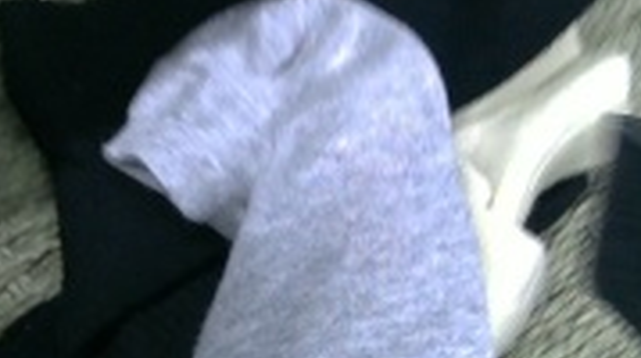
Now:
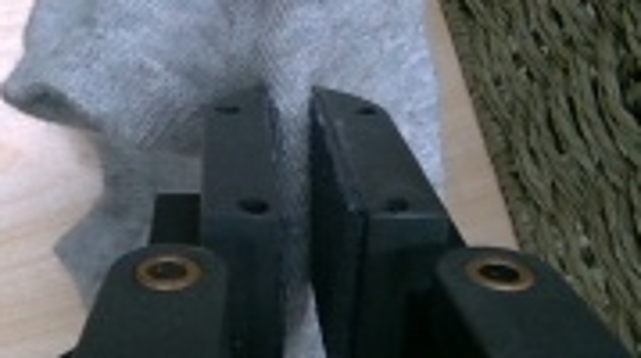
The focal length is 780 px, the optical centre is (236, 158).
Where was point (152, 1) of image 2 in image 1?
moved
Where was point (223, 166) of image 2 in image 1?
moved
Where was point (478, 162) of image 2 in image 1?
out of view
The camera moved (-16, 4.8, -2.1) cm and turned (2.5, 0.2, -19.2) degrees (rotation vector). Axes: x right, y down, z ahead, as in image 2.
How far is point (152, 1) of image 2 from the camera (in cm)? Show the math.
Same point in image 1: it moved, so can't triangulate
Depth by eye ≈ 13.3 cm
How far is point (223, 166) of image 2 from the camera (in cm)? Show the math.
Same point in image 1: it moved, so can't triangulate
Depth by eye ≈ 9.4 cm
